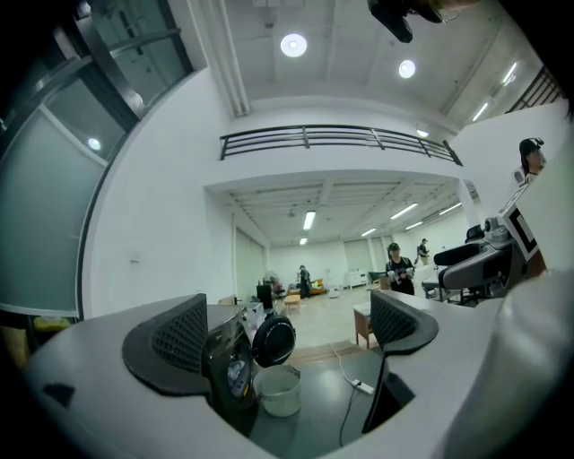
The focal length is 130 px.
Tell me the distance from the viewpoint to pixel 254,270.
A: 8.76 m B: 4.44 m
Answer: B
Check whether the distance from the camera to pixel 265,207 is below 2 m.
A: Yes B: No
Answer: B
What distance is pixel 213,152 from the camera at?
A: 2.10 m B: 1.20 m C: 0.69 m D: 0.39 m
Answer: A
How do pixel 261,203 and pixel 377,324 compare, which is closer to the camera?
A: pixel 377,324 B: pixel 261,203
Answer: A
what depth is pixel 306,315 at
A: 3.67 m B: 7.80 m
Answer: A
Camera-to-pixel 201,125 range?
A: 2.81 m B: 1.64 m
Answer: B
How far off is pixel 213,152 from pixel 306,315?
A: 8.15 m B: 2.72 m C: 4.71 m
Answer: C
